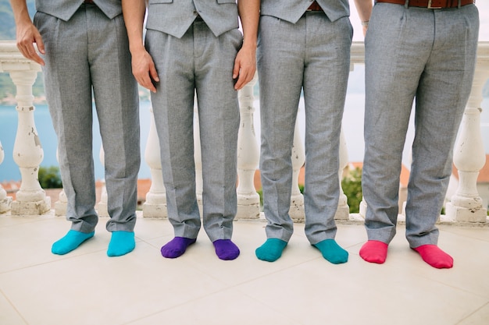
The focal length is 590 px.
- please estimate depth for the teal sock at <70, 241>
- Roughly 8.6 ft
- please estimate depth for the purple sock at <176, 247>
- Roughly 8.4 ft
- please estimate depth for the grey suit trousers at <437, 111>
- Roughly 8.0 ft
